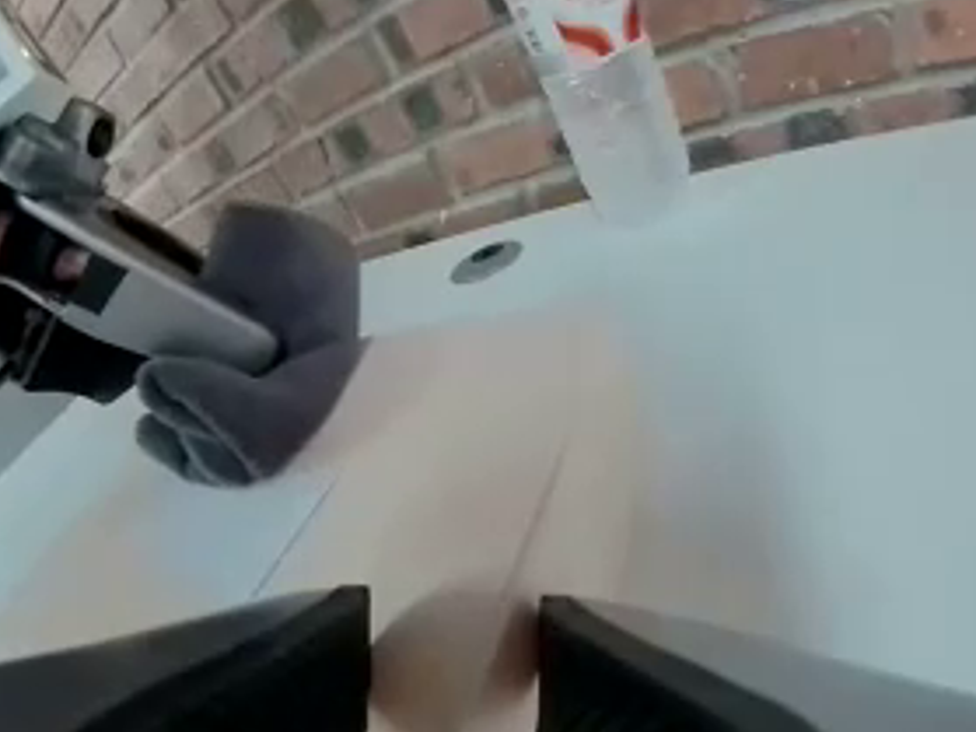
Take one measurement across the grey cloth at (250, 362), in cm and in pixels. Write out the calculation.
True size ≈ 11.0 cm
Edge pixels: (191, 476), (323, 225)
Apparent size = sqrt((323 - 191)^2 + (476 - 225)^2) = 284 px
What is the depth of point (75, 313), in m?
0.16
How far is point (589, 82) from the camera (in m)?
0.28
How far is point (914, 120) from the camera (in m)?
0.28
